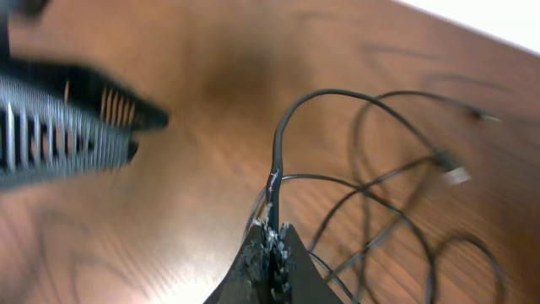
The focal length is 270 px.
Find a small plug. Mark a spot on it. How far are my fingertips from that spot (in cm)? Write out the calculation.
Where the fingertips would meet: at (266, 251), depth ≈ 9.5 cm
Small plug: at (456, 176), depth ≈ 31.0 cm
Ahead = object depth − fingertip depth = 31.0 − 9.5 = 21.5 cm
Right of the fingertips ≈ 21.7 cm
Down from the fingertips ≈ -0.6 cm
Straight-line distance = √(ahead² + right² + down²) = √(21.5² + 21.7² + (-0.6)²) = 30.6 cm
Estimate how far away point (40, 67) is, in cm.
17.1
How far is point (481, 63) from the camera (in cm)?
34.9
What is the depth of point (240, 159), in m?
0.359
